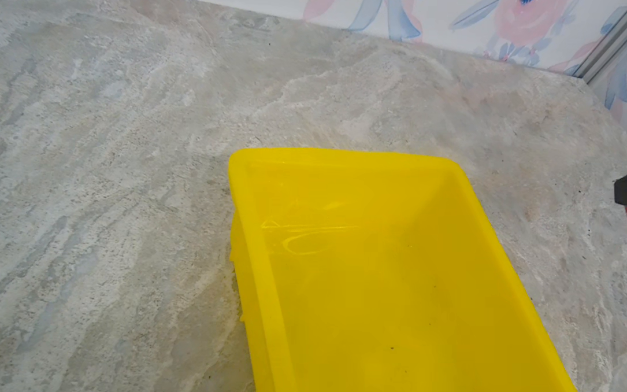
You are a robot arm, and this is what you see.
Would pixel column 163, row 50 be more than 800 millimeters from the camera in this shot?
Answer: no
Which lies at a shorter distance from the camera: pixel column 188, row 36 or pixel column 610, row 374?
Answer: pixel column 610, row 374
how far away is pixel column 282, row 336 from the camera in this shot
Roughly is fine.
Answer: 176 millimeters
pixel column 10, row 309 vs pixel column 336, row 271, which is further away
Answer: pixel column 336, row 271
How far is pixel column 10, row 309 located from pixel column 163, row 50? Roughly is fine.
Answer: 247 millimeters
